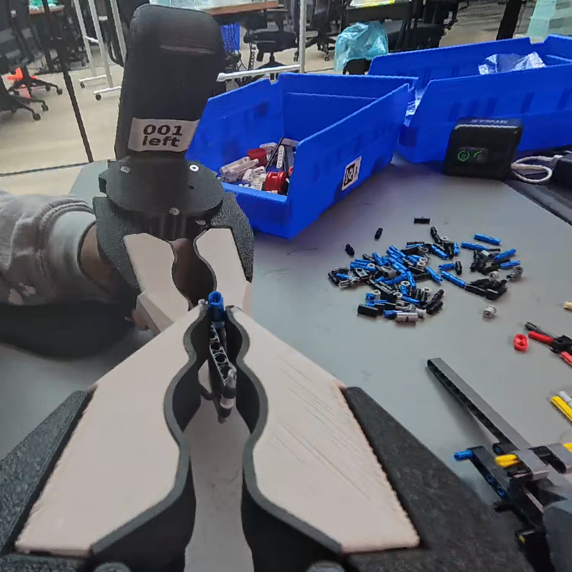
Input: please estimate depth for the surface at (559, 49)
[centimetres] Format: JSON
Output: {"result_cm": 78.9}
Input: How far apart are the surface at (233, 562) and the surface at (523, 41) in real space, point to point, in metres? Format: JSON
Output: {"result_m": 0.883}
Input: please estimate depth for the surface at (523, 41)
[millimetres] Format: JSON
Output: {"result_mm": 795}
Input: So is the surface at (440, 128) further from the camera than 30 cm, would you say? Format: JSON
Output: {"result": true}
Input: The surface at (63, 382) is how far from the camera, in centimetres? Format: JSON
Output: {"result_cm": 28.9}
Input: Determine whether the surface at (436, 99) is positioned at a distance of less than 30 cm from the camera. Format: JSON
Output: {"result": false}
